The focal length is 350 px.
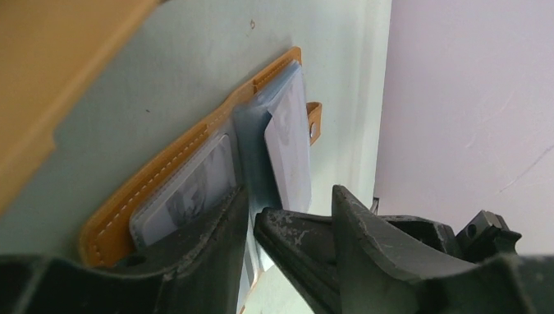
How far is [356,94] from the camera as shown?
0.401 meters

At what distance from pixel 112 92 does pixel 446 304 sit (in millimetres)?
89

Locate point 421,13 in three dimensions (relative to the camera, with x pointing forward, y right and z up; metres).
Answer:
(0.639, 0.270, 0.267)

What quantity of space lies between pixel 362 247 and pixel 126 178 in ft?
0.221

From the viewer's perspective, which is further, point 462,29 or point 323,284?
point 462,29

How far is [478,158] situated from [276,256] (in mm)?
630

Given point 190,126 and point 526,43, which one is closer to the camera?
point 190,126

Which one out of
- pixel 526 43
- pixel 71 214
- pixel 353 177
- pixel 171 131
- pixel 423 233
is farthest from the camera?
pixel 526 43

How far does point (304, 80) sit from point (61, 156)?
0.560ft

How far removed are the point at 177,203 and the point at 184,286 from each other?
5.0 centimetres

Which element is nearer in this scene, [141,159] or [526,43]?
[141,159]

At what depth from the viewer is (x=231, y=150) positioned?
0.461ft

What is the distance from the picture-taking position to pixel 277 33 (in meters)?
0.182

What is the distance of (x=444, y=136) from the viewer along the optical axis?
66.8cm

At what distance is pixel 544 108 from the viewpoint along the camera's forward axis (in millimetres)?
589

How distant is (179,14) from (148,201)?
0.195 ft

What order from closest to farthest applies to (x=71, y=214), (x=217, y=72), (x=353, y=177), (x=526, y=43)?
(x=71, y=214) → (x=217, y=72) → (x=353, y=177) → (x=526, y=43)

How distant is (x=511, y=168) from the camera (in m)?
0.630

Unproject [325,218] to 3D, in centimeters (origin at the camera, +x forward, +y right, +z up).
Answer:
(16.8, 2.3, -2.9)

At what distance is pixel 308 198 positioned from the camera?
8.65 inches

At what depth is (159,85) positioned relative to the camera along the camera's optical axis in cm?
10.9

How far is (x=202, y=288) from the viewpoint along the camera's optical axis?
0.076 metres

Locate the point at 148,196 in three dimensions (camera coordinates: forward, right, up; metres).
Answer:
(0.104, -0.037, -0.012)
